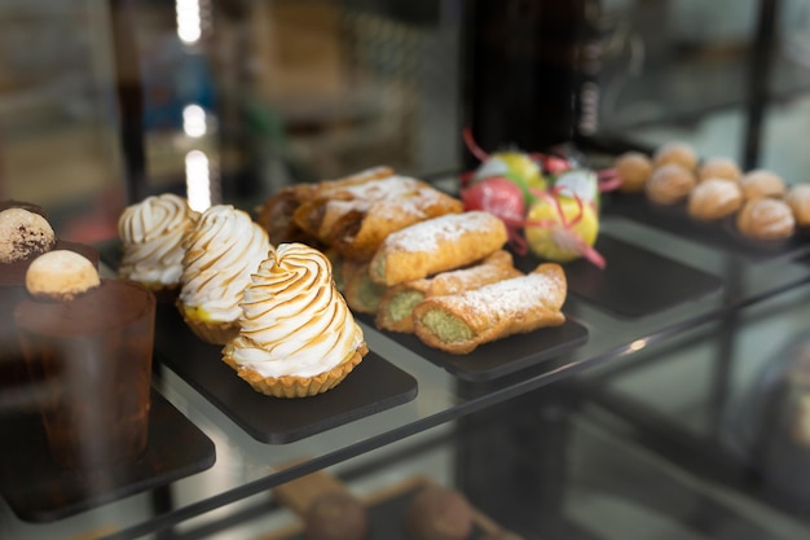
What's the brown pastry crust at column 493, row 311's width?
roughly 33mm

What's the dark chocolate in jar at column 92, row 372's width?
roughly 61mm

What's the flaky puff pastry at column 372, row 213's width?
roughly 46mm

How far is it from the flaky puff pastry at column 372, row 213 over to the brown pastry crust at column 493, row 311?
roughly 115mm

How long would the dark chocolate in jar at column 92, row 372 be if I held it up to a ruler?
roughly 90mm

Depth comparison between the flaky puff pastry at column 372, row 213 and the dark chocolate in jar at column 92, row 372: which is farther?
the flaky puff pastry

length the flaky puff pastry at column 372, row 213 please
roughly 102mm

